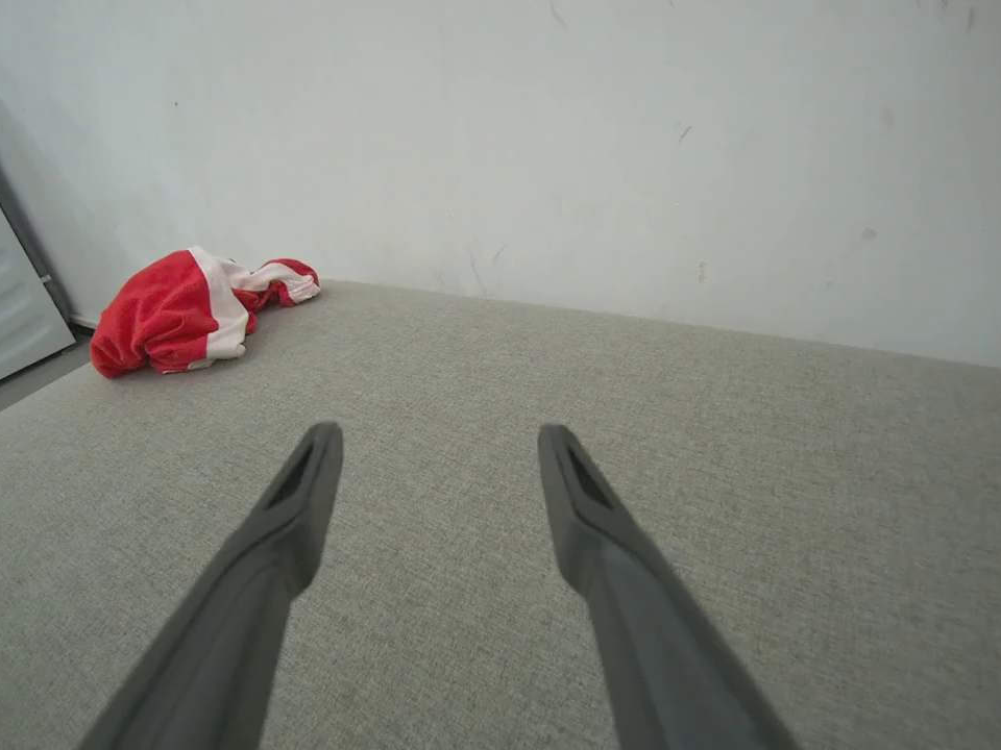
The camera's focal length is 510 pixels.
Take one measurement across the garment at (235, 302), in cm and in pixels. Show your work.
Physical span ≈ 21.3 cm
Endpoints: (97, 325), (320, 288)
Apparent span = √((320 − 97)² + (325 − 288)²) = 226 px
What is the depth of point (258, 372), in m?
0.407
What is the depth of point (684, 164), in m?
0.467
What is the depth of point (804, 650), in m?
0.171
